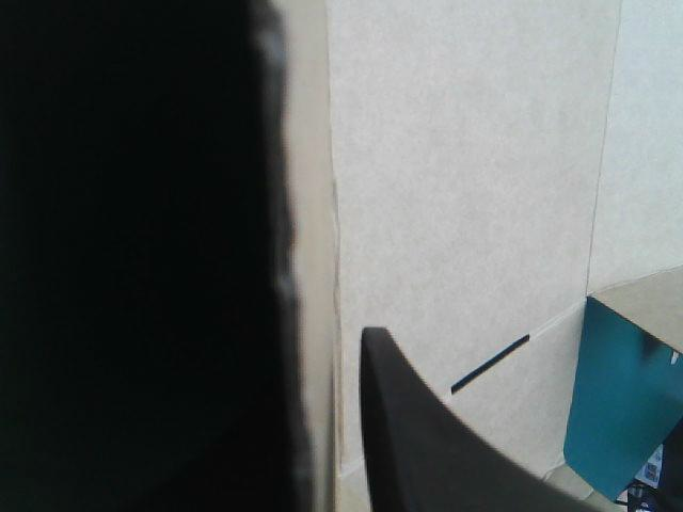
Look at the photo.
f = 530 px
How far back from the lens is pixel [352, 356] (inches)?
Looks like 6.8 inches.
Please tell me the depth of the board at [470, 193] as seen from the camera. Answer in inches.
I'd estimate 7.6 inches.
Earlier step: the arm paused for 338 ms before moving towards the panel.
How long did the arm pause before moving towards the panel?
It paused for 338 ms.
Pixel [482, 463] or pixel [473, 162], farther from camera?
The more distant is pixel [473, 162].
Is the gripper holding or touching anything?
It isn't clear from this photo, because the shapes close to the camera are too dark and blurry to tell.
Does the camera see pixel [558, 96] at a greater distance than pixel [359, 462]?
yep
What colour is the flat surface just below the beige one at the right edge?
It is teal.
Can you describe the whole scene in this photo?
A very dark shape fills the left side of the photo, with a blurry pale edge running down beside it. Behind it are light grey-white panels with a short dark slot, and a blurry dark pointed shape sticks up near the bottom. At the lower right there is a teal surface with a beige surface above it.
